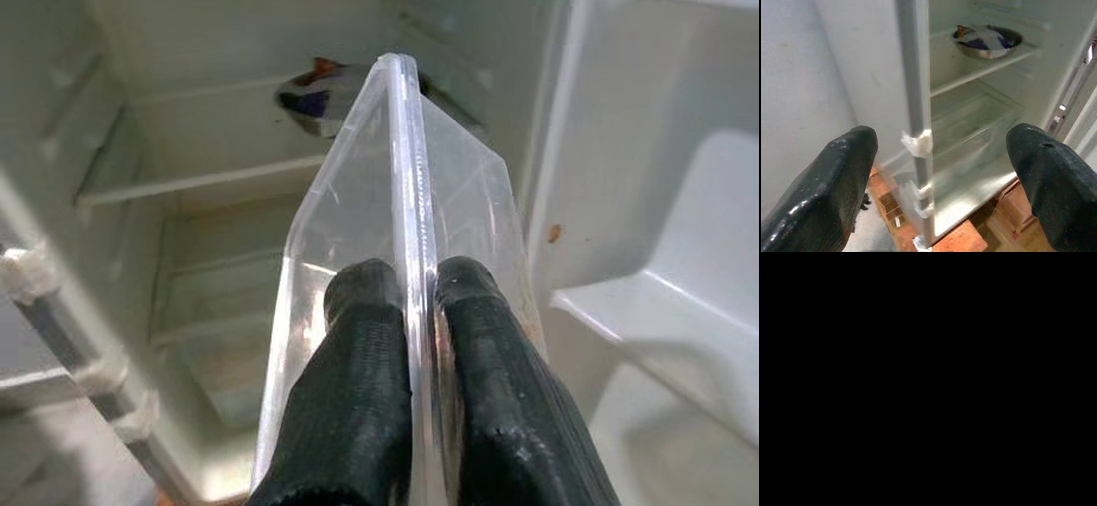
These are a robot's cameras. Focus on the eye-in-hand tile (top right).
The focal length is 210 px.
Can you tell how far the white hinge-side brackets at (917, 143) is from the camera? (Unit: inches)
It's roughly 11.5 inches from the lens.

Which of the round metal bowl at (987, 41) and the surface at (1062, 127) is at the front, depth-wise?
The nearer one is the round metal bowl at (987, 41).

Checking: how far is the white hinge-side brackets at (917, 143) from the round metal bowl at (987, 41)? (Unit: inches)
Just about 12.0 inches.

Please identify which of the surface at (907, 13) and the surface at (954, 38) is nearest the camera.
It looks like the surface at (907, 13) is nearer.

Please estimate how far the surface at (907, 13) lies from the surface at (1022, 221). (Unit: inches)
Straight line: 28.2 inches.

What is the Euclidean distance between the surface at (1080, 74) and the surface at (1071, 69)? (Unit: inches)
About 0.9 inches, straight-line.

Compute the depth of the surface at (1022, 221) in camera coordinates. (Unit: inches)
Estimated at 26.8 inches.

Find the depth of the surface at (1080, 74). (Unit: inches)
The camera is 18.9 inches from the surface at (1080, 74).

